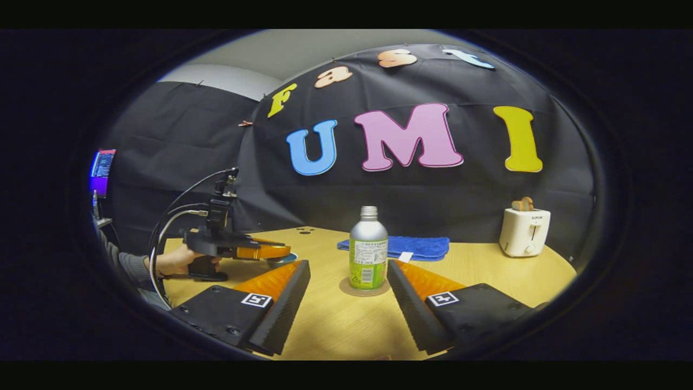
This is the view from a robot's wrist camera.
1. is the bottle near (368, 254) over 3.1 centimeters wide
yes
2. Where along the depth axis is the teal cup near (284, 260), counting from the camera (cm)?
31.7 centimeters
3. What depth would a depth sensor at the camera report for the bottle near (368, 254) (cm)?
24.0 centimeters
